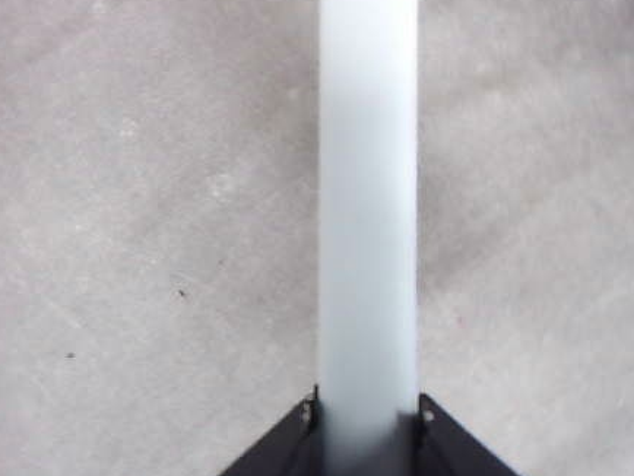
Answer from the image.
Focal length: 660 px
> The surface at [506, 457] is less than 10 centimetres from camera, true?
no
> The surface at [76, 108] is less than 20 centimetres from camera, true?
no
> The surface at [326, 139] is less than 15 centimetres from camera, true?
yes
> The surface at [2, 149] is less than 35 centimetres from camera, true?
no
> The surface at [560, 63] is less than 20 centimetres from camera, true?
no
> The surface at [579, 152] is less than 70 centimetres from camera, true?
yes
